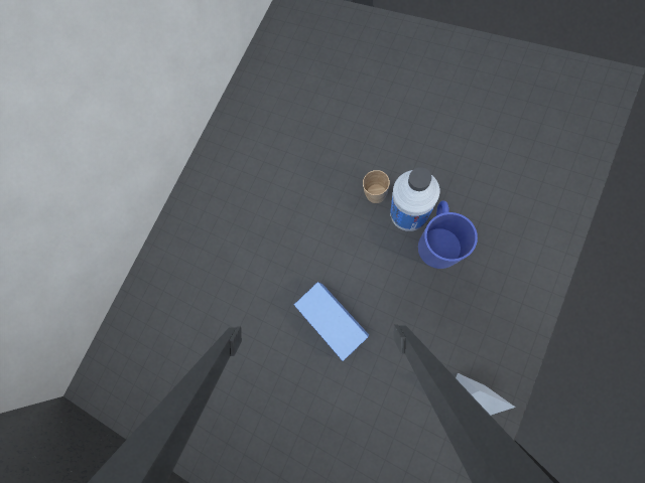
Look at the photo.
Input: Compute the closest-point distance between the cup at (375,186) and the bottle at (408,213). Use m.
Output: 0.015 m
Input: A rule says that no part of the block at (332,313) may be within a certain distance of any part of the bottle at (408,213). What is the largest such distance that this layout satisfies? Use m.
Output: 0.173 m
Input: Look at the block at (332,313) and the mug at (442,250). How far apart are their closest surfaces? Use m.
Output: 0.161 m
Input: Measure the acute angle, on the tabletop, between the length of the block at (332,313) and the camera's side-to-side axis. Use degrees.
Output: 47°
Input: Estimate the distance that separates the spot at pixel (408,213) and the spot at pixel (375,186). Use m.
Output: 0.145 m
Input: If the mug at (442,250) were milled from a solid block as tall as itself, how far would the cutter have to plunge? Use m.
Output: 0.091 m
